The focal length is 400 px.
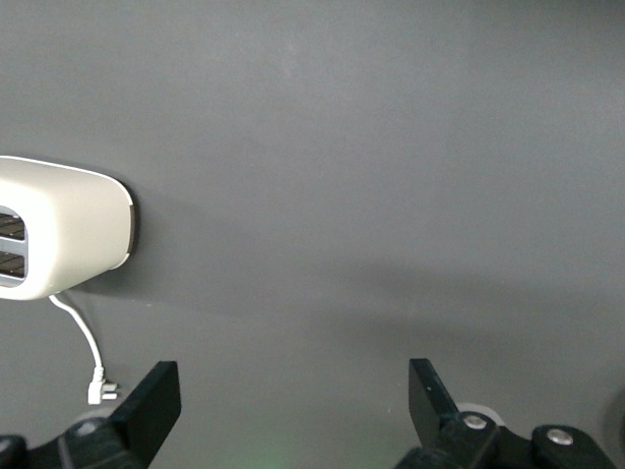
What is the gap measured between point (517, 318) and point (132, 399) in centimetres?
53.1

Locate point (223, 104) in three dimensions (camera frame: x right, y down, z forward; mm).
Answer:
(-117, -170, 518)

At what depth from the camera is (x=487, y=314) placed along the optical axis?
533 mm

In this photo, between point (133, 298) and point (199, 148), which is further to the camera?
point (133, 298)

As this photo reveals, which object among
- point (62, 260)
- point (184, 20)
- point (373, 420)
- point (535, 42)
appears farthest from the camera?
point (373, 420)

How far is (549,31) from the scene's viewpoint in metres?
0.456

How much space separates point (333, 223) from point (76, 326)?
43.1 cm

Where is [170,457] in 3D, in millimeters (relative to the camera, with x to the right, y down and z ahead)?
(-232, 364, 641)

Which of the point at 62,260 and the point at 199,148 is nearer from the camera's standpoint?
the point at 62,260

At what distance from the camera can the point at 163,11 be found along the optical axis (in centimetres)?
50.4

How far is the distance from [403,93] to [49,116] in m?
0.482

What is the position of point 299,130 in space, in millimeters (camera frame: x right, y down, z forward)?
(-17, -135, 513)

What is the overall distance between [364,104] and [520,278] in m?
0.309

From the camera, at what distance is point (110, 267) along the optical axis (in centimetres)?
54.3

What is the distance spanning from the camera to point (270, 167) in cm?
52.7

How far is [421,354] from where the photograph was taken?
0.555 m

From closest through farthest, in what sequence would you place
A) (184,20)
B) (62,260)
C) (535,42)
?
(62,260)
(535,42)
(184,20)

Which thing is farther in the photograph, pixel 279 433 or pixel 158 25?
pixel 279 433

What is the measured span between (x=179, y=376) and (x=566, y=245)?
1.915 ft

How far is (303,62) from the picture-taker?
496 mm

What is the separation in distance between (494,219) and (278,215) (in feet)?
0.933

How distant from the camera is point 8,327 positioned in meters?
0.625

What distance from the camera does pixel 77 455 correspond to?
0.095 m
